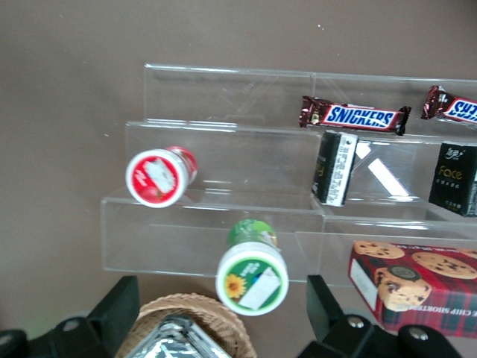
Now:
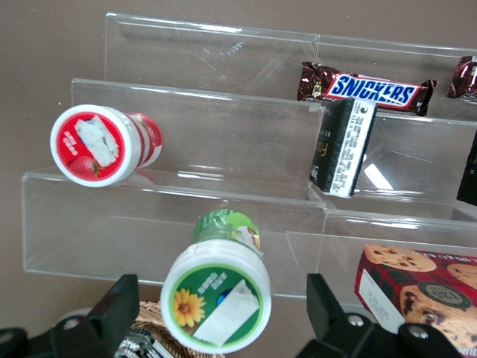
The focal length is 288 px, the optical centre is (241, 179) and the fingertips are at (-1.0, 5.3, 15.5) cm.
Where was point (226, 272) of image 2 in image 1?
[258, 262]
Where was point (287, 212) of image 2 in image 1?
[295, 218]
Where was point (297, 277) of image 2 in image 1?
[304, 267]
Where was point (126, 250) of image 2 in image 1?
[177, 251]
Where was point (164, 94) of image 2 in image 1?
[197, 131]
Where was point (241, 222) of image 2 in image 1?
[262, 228]
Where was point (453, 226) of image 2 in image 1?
[422, 224]
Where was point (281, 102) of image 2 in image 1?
[287, 133]
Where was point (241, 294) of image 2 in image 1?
[268, 276]
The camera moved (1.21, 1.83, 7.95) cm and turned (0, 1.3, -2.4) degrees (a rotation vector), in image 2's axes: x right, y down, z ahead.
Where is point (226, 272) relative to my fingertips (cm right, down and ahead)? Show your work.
Same point in image 1: (258, 262)
Lens distortion: small
Without the rotation = (258, 262) rotated by (0, -1.3, 2.4) degrees = (248, 262)
Parallax in x = 248 - 226 = 22 px
Pixels from centre = 248 - 241 = 7 px
Depth = (focal length * move right - pixels from centre * move ahead) / parallax = (288 * 1.21 - 7 * 7.95) / 22 = (348.48 - 55.65) / 22 = 292.83 / 22 = 13.3 cm
Right of the camera = (x - centre x) * depth / focal length = (226 - 241) * 13.3 / 288 = -0.7 cm
Down from the camera = (y - centre y) * depth / focal length = (272 - 179) * 13.3 / 288 = 4.3 cm
Offset = (right, down, depth) - fingertips = (-0.7, 4.3, 13.3) - (-1.0, 5.3, 15.5) = (0.3, -1.0, -2.2) cm
Between the fingers? maybe
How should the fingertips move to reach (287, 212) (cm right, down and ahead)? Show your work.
Same point in image 1: (295, 218)
Lens distortion: small
Without the rotation = (295, 218) rotated by (0, -1.3, 2.4) degrees = (287, 220)
Parallax in y = 220 - 212 = 8 px, too small to triangulate
Depth ≈ 22.0 cm
Right of the camera = (x - centre x) * depth / focal length = (287 - 241) * 22.0 / 288 = 3.5 cm
Down from the camera = (y - centre y) * depth / focal length = (212 - 179) * 22.0 / 288 = 2.5 cm
Offset = (right, down, depth) - fingertips = (3.5, 2.5, 22.0) - (-1.0, 5.3, 15.5) = (4.5, -2.8, 6.5) cm
Between the fingers? no
